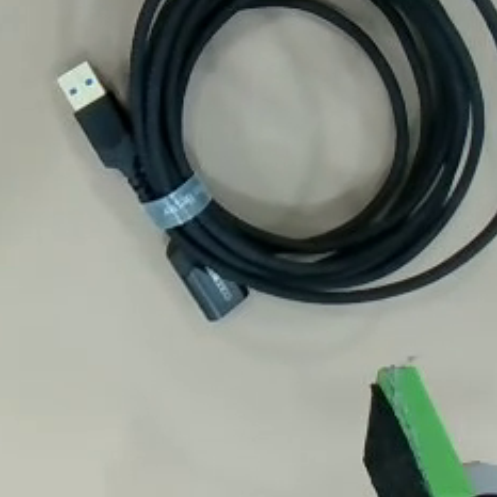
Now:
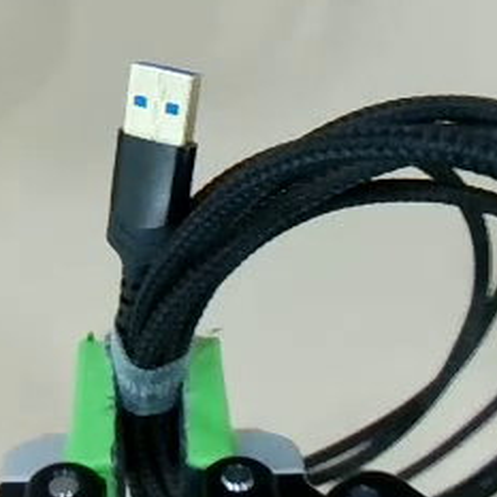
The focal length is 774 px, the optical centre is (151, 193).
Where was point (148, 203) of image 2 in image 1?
moved
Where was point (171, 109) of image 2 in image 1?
moved
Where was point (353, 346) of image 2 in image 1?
out of view
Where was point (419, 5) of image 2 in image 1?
out of view
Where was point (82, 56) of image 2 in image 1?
out of view
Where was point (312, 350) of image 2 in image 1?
out of view
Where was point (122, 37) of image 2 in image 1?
out of view
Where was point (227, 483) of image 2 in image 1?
on the gripper
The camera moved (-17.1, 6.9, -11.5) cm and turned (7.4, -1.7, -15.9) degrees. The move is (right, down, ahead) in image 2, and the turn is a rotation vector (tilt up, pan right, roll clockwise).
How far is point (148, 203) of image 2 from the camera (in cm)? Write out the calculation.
Match in image 1: it moved, so can't triangulate
Depth by eye: about 12.7 cm
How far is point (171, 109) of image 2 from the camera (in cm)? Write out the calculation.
Match in image 1: it moved, so can't triangulate
Depth by eye: about 12.5 cm
